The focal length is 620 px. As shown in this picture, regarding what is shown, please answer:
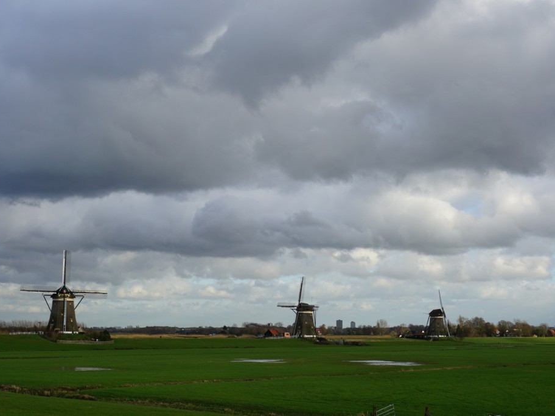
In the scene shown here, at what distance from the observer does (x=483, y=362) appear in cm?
7135

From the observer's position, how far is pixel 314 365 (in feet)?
214

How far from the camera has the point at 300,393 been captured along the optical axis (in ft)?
129

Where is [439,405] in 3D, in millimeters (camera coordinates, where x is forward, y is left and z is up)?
(34183, -8976, -10980)

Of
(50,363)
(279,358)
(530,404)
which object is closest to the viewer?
(530,404)

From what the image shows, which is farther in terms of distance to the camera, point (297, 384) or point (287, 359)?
point (287, 359)

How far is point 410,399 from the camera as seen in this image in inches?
1425

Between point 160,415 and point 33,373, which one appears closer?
point 160,415

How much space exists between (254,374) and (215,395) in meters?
15.2

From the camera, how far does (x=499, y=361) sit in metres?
73.6

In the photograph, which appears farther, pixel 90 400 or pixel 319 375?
pixel 319 375

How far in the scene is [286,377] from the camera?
166 feet

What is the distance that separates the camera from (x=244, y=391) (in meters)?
40.1

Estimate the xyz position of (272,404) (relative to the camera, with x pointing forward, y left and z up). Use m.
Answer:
(34.28, 0.29, -10.96)

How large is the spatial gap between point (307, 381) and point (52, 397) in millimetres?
19211

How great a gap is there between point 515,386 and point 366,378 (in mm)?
11193

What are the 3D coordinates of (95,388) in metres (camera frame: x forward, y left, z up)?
(40.41, 11.97, -11.91)

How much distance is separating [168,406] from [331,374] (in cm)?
2285

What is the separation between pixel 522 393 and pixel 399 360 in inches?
1363

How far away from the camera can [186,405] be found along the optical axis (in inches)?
1349

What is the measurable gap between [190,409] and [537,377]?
106 ft

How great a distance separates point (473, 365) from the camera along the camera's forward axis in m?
66.8

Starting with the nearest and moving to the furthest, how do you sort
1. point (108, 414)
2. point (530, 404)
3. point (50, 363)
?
point (108, 414), point (530, 404), point (50, 363)
